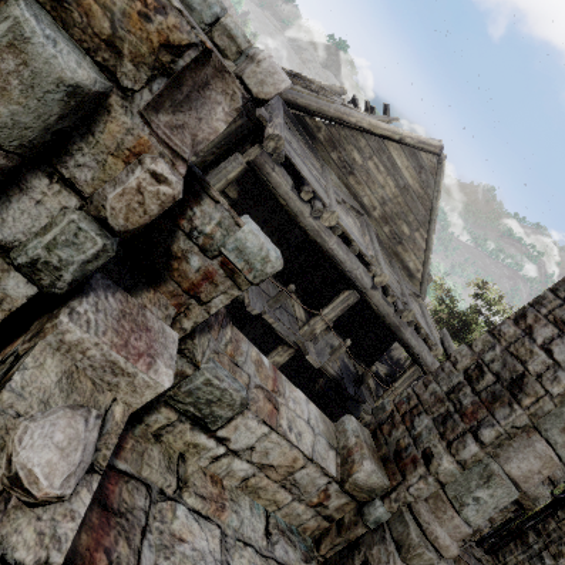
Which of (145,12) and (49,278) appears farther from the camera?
(49,278)

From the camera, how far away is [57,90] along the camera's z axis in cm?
197

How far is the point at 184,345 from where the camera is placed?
426 cm

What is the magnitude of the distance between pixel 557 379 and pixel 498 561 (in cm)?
457

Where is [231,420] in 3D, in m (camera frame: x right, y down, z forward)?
(-0.48, 1.36, 4.78)

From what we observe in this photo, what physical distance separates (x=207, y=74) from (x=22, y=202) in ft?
3.74

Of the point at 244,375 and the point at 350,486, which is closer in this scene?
the point at 244,375

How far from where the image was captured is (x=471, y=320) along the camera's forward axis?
21.1m

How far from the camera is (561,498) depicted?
7774mm

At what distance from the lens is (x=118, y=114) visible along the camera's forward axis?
2.24 meters

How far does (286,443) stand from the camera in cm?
506

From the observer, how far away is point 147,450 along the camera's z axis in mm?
4487

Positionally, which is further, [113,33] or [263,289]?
[263,289]

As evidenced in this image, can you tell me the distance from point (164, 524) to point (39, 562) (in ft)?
6.35

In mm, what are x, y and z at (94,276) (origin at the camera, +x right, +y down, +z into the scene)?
(-1166, -52, 3060)

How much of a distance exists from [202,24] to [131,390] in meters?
2.78

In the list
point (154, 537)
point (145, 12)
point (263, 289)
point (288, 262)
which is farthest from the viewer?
point (288, 262)

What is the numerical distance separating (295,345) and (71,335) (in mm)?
9099

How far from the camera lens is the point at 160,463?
14.8ft

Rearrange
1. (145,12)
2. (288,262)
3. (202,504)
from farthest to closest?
(288,262)
(202,504)
(145,12)

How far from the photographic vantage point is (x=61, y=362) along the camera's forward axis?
108 inches

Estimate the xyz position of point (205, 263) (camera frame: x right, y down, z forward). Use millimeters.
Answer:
(-568, -157, 3601)

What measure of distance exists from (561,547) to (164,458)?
693 centimetres
